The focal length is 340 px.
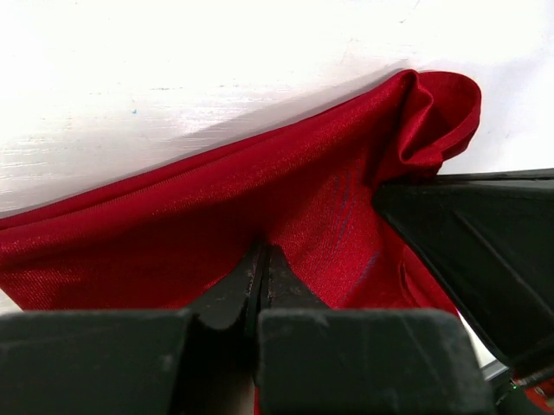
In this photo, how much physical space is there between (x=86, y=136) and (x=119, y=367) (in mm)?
92

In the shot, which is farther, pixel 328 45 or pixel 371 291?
pixel 371 291

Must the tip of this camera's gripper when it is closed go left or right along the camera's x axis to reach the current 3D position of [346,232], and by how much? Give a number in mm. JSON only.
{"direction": "right", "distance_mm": 39}

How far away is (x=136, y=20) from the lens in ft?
0.311

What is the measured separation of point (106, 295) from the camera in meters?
0.120

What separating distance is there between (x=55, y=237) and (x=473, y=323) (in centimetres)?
14.2

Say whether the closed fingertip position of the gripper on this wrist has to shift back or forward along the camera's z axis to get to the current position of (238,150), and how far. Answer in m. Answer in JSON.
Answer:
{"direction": "back", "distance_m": 0.025}

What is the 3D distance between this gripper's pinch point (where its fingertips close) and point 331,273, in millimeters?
44

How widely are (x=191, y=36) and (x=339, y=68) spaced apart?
2.27 inches

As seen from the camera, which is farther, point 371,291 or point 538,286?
point 371,291

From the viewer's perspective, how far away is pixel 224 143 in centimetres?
12.3

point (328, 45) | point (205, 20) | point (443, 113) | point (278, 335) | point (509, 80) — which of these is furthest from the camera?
point (509, 80)

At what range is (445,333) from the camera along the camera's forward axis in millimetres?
32

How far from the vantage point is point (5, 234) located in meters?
0.098

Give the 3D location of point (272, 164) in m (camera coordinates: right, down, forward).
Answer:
(-0.003, -0.018, 0.126)

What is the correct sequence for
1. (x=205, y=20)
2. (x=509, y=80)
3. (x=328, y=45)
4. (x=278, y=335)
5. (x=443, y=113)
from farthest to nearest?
1. (x=509, y=80)
2. (x=443, y=113)
3. (x=328, y=45)
4. (x=205, y=20)
5. (x=278, y=335)

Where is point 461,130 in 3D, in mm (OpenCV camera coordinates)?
(75, -34, 139)

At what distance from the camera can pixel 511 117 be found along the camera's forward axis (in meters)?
0.198

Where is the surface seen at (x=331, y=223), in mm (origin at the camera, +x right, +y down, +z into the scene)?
(24, 5, 158)

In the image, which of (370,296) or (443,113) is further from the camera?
(370,296)

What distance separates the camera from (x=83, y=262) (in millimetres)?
111

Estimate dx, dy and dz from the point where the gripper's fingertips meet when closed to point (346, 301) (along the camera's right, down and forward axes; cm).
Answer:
(4.4, 3.4, 4.0)

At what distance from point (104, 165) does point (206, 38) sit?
5.2 centimetres

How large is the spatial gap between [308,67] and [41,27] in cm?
8.2

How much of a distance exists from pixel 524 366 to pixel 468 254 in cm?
3.9

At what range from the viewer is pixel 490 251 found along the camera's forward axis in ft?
0.385

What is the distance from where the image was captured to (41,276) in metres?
0.106
